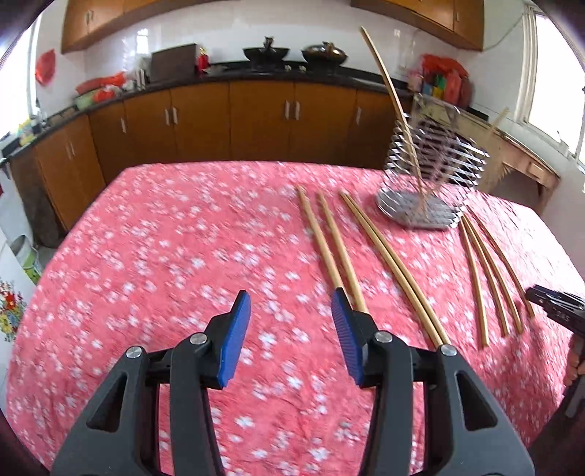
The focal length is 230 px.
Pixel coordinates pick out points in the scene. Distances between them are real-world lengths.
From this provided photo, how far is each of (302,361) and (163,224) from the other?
0.709ft

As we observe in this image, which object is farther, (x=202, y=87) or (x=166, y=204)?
(x=202, y=87)

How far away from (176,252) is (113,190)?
220 millimetres

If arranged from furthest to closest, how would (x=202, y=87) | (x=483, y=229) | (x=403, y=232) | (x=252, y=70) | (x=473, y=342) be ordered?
(x=252, y=70) > (x=202, y=87) > (x=483, y=229) > (x=403, y=232) > (x=473, y=342)

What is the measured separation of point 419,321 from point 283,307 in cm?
12.5

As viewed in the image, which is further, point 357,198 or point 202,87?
point 202,87

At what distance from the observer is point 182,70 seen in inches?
49.61

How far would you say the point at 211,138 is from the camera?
1.264 m

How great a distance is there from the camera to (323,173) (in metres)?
0.361

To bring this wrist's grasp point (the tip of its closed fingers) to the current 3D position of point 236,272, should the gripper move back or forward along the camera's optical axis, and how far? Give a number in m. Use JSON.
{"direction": "forward", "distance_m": 0.071}

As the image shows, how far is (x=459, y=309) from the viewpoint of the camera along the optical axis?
0.180m

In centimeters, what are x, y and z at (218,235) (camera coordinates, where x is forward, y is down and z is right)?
(23.6, -0.2, -7.9)

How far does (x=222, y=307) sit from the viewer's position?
0.173 m

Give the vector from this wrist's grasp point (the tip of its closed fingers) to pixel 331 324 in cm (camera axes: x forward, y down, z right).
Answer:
(4.0, 3.5, 3.2)

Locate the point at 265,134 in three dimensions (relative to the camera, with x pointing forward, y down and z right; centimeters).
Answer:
(128.2, -63.5, -16.2)

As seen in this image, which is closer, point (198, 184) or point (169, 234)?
point (169, 234)

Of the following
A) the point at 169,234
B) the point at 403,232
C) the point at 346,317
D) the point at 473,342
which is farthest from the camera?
the point at 403,232

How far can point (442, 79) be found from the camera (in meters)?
1.206

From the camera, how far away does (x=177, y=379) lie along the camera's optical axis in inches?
2.08

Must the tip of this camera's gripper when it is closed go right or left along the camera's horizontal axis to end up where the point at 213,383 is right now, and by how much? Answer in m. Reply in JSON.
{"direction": "left", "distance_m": 0.025}

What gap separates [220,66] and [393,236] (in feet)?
5.891

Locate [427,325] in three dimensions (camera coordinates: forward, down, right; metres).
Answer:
(0.164, 0.078, 0.121)

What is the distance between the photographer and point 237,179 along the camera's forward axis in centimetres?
32.7

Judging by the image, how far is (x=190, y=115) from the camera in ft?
3.731

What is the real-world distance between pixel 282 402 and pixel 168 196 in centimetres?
28.9

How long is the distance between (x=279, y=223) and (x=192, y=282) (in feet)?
0.389

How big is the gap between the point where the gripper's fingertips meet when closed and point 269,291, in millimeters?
64
